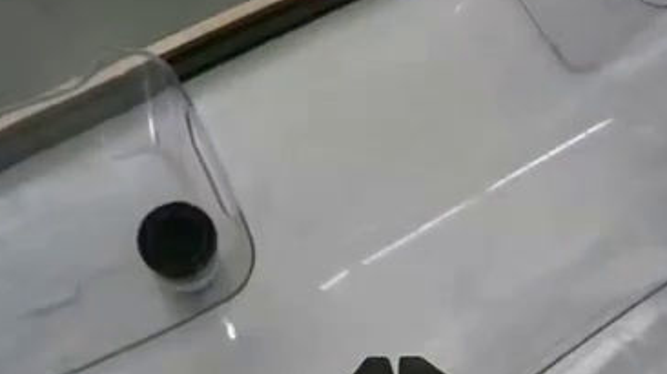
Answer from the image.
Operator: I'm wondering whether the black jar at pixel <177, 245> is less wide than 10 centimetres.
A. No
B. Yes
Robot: B
